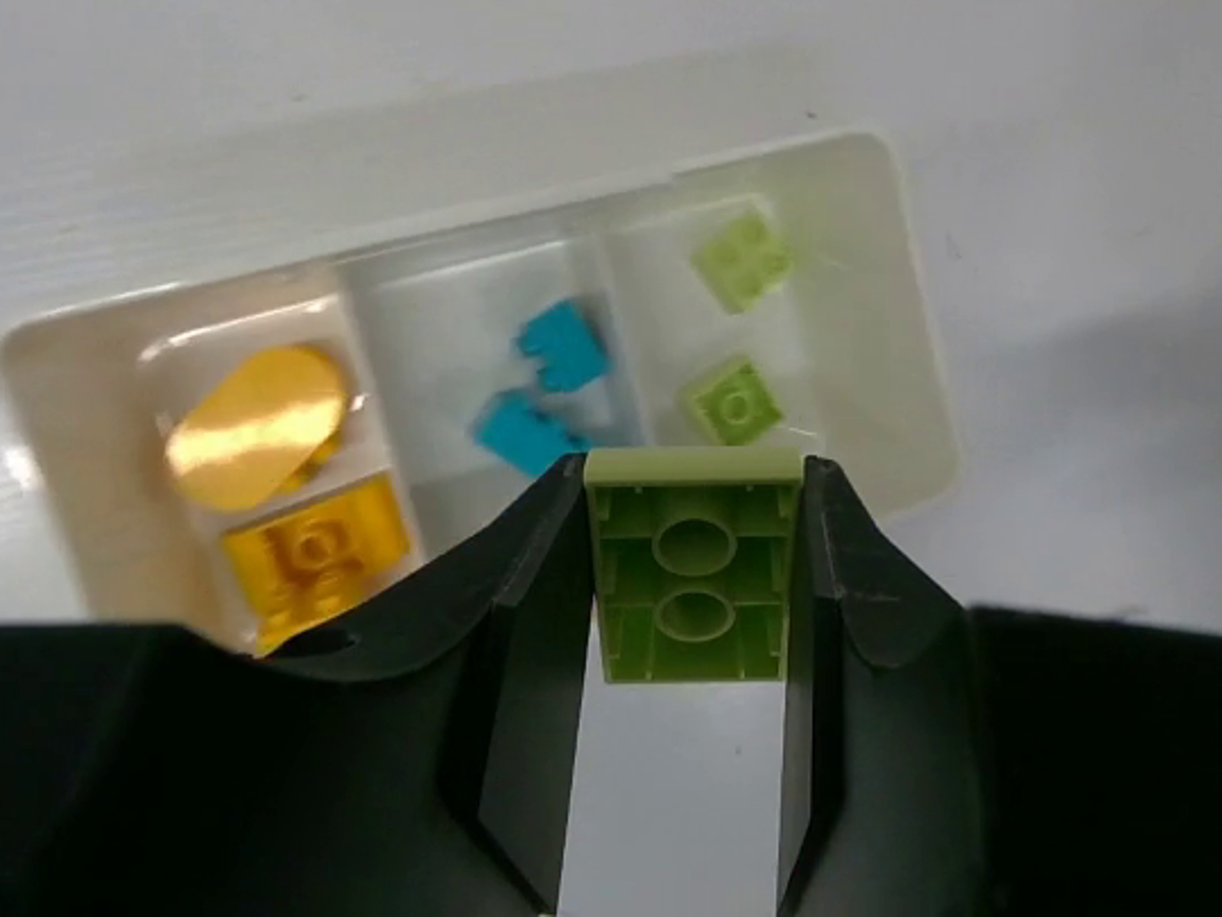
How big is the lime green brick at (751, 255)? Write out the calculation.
Real span: about 3.7 cm
Endpoints: (709, 289), (777, 235)
Span in pixels = sqrt((777 - 709)^2 + (289 - 235)^2) = 87 px
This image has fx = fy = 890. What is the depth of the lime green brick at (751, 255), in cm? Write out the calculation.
Distance = focal length * real span / span in pixels = 890 * 3.7 / 87 = 37.9 cm
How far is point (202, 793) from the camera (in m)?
0.04
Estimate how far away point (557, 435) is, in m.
0.33
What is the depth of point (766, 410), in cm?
38.0
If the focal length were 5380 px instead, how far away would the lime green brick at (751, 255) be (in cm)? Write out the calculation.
Distance = focal length * real span / span in pixels = 5380 * 3.7 / 87 = 228.8 cm
